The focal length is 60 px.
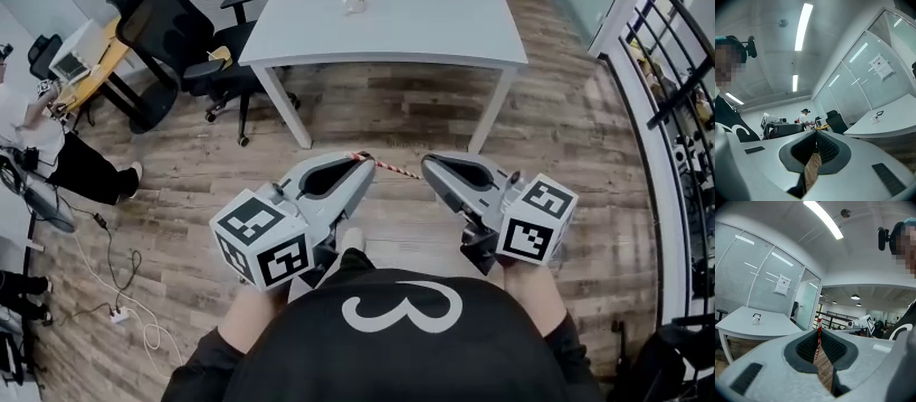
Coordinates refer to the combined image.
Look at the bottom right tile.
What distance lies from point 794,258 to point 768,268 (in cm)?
82.5

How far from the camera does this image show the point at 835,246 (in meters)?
1.754

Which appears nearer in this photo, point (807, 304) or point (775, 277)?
point (775, 277)

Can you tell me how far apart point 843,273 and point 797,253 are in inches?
70.73

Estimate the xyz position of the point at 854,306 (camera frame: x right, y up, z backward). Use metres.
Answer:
(4.170, -0.543, -5.654)

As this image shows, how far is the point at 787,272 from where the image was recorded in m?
1.468

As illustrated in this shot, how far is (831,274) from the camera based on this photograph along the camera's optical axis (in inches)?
96.43

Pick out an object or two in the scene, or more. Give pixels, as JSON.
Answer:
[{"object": "straw", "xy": [818, 343]}]

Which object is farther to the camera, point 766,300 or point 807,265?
point 807,265

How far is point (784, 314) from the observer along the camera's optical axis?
1583 mm

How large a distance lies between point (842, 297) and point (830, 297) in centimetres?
140.7

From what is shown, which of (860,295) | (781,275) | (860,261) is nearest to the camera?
(781,275)

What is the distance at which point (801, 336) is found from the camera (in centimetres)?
7.8

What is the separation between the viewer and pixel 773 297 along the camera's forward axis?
1322 mm

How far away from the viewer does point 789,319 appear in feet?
3.865

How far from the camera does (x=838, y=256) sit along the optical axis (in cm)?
217.8

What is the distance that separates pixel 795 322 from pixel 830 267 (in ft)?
9.945

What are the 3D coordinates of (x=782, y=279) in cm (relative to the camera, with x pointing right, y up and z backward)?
(-88.1, 57.5, -139.3)
